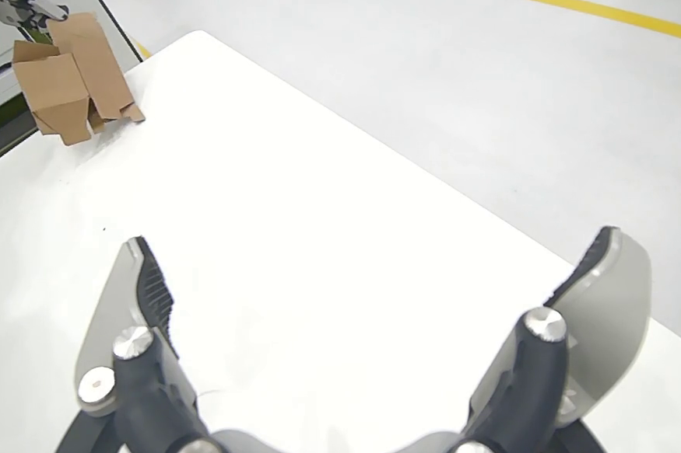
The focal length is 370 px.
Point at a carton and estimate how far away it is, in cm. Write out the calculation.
Location: (67, 78)
Endpoints: (27, 104), (116, 61)
Apparent size = sqrt((116 - 27)^2 + (104 - 61)^2) = 99 px
Physical size: about 14.0 cm
Depth = focal length * physical size / apparent size = 370 * 14.0 / 99 = 52.3 cm
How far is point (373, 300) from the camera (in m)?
0.33
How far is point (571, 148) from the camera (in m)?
1.16
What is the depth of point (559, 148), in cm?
116.4
